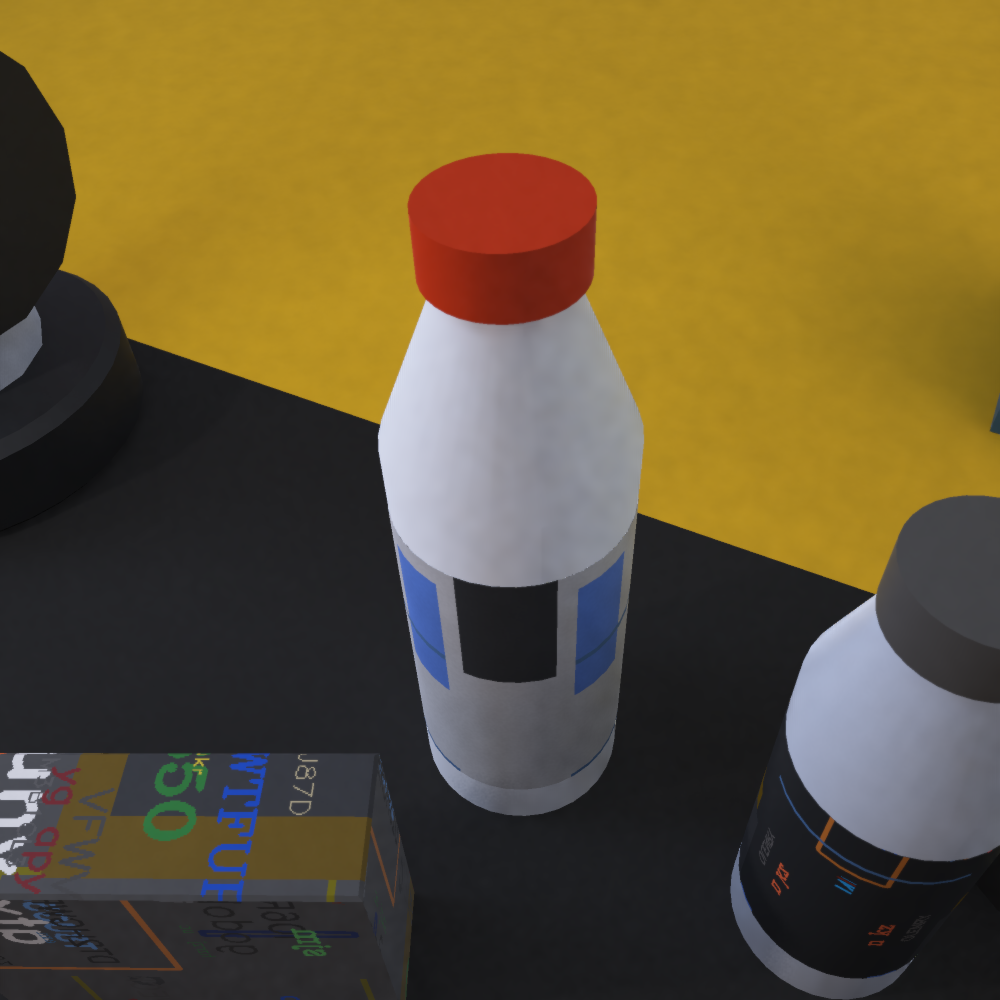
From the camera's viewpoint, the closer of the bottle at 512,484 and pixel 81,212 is the bottle at 512,484.
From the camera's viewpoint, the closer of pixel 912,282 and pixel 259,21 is pixel 912,282.
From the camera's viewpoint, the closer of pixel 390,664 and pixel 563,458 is pixel 563,458.
